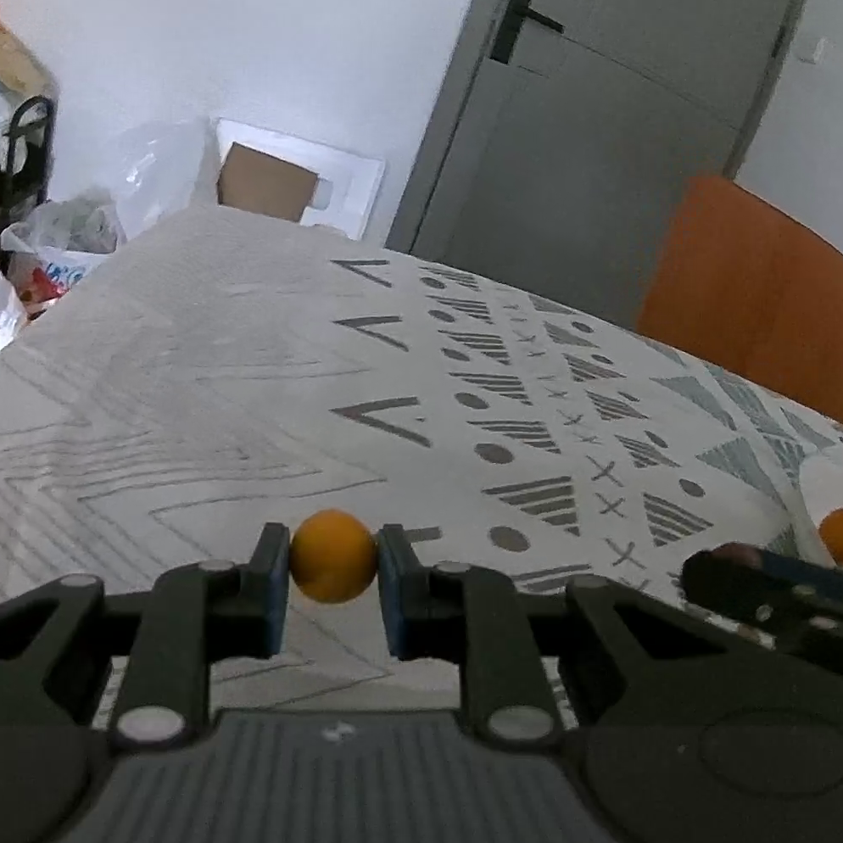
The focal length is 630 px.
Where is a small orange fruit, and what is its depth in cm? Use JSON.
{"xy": [332, 544], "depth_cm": 13.8}
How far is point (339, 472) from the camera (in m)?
0.25
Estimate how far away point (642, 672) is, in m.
0.07
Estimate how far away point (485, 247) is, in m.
1.67
